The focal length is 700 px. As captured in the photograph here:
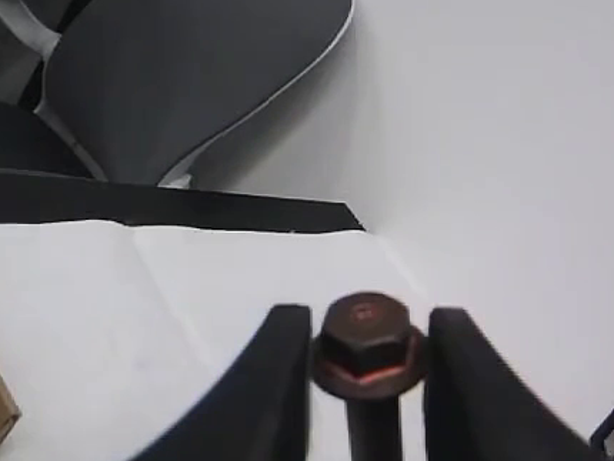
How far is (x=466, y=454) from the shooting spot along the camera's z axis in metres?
0.087

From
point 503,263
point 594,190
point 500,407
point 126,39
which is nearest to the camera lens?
point 500,407

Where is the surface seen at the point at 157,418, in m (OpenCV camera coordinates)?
(-0.110, 0.139, 0.554)

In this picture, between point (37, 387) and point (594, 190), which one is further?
point (594, 190)

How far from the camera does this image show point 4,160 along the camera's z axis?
116.8cm

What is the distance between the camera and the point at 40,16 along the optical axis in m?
1.291

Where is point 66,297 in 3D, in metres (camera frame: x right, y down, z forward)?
(-0.191, 0.052, 0.592)

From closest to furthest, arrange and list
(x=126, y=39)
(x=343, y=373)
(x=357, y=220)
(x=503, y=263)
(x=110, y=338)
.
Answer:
(x=343, y=373) → (x=110, y=338) → (x=503, y=263) → (x=357, y=220) → (x=126, y=39)

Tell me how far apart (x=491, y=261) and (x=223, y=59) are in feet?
1.564

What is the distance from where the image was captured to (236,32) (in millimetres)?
1015

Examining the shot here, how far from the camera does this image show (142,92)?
1099mm

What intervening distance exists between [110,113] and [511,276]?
684mm

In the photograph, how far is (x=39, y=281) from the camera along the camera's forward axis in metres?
0.590

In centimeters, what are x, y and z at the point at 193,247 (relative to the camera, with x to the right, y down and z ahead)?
(-11.5, 1.7, 73.4)

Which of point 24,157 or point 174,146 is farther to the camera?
point 24,157

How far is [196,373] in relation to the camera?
60.9 centimetres

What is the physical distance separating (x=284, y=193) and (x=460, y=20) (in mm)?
388

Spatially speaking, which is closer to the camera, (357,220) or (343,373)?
(343,373)

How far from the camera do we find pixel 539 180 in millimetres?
825

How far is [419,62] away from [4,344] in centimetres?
62.1

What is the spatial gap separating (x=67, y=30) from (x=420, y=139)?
677 millimetres

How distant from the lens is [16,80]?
173.2 cm

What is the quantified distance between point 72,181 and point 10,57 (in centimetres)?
120.8
